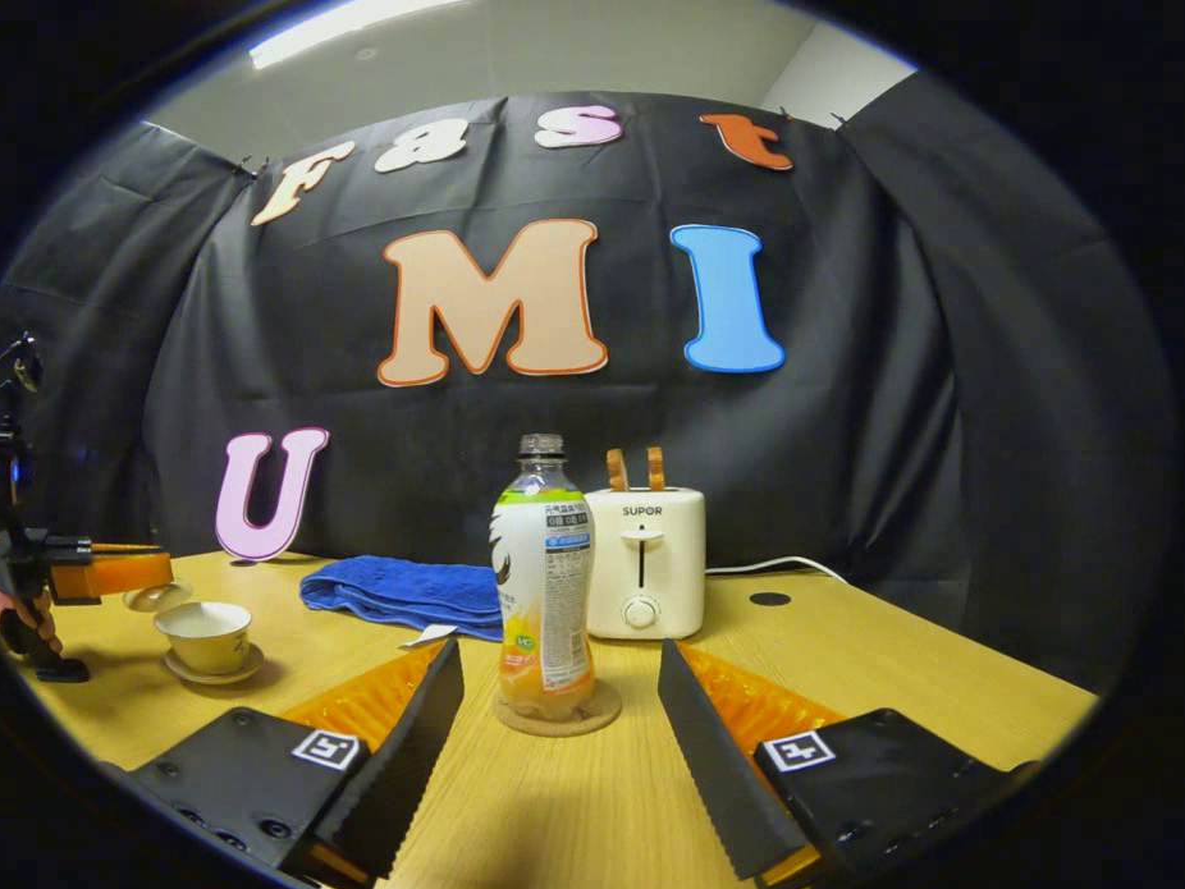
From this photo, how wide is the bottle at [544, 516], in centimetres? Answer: 5.6 cm
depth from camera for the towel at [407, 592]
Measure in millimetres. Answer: 480 mm
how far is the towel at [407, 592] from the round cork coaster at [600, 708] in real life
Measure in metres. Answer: 0.322 m
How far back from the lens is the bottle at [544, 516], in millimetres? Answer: 228 mm
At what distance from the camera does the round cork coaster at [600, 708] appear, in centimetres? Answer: 26.0 cm
